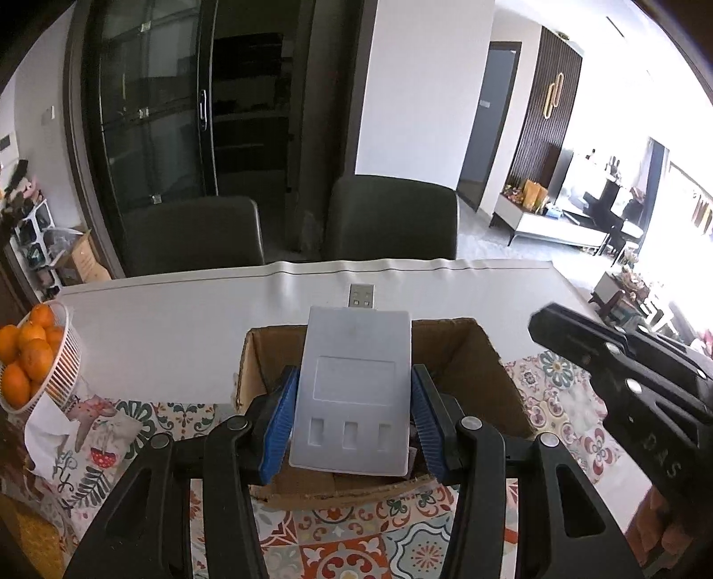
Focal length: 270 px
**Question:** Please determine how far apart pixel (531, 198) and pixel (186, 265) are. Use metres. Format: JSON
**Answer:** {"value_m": 2.686}

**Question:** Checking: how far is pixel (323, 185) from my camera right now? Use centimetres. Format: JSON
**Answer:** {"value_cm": 146.7}

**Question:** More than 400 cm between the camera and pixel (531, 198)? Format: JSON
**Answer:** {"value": false}

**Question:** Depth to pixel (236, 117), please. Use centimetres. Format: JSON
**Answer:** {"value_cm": 223.3}

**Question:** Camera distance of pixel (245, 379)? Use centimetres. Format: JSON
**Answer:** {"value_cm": 20.2}

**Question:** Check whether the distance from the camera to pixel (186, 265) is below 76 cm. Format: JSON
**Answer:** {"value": true}

